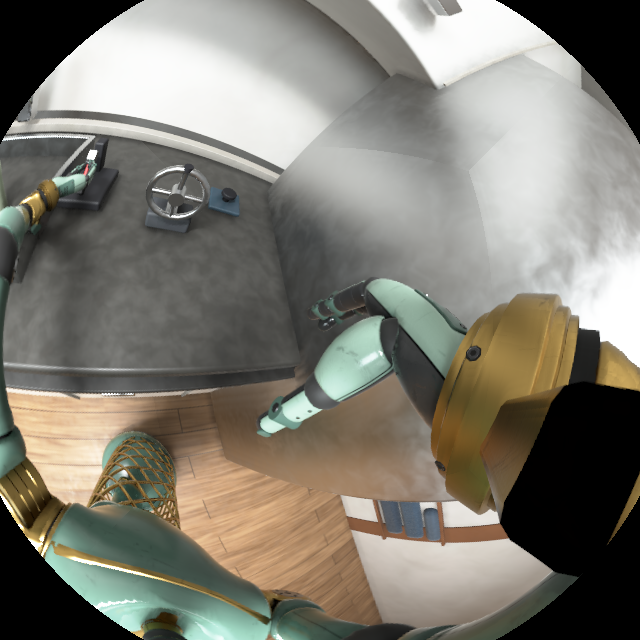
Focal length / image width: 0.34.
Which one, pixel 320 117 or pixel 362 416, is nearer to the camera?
pixel 362 416

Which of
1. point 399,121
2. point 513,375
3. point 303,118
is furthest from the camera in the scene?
point 303,118

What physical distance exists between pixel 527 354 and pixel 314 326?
538mm

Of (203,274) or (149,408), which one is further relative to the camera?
(149,408)

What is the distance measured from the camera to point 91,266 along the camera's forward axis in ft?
0.89

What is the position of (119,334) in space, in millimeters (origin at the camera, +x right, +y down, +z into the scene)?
(-379, 27, 293)

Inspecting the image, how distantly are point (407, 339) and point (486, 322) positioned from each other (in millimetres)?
28

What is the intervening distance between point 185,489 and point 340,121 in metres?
1.82

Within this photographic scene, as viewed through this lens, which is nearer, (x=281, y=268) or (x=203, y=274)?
(x=203, y=274)

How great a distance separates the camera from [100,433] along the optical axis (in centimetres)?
60.7

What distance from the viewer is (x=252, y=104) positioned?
0.54 meters

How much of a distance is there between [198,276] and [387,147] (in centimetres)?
56.7

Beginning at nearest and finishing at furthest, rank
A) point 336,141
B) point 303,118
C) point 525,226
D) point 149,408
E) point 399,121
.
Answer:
1. point 525,226
2. point 399,121
3. point 336,141
4. point 303,118
5. point 149,408

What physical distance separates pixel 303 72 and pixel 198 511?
2.13 metres

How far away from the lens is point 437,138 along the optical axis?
0.32 meters

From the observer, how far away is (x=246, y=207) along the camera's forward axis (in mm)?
678

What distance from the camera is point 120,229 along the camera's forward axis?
1.109ft

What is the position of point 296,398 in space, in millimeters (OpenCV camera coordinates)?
(-11, 37, 98)

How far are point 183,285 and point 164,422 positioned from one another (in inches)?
37.94

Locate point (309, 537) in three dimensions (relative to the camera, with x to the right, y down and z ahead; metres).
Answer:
(-0.079, 1.637, 1.078)

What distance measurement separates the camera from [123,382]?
295 millimetres

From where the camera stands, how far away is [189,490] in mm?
808

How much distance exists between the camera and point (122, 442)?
1.876 feet
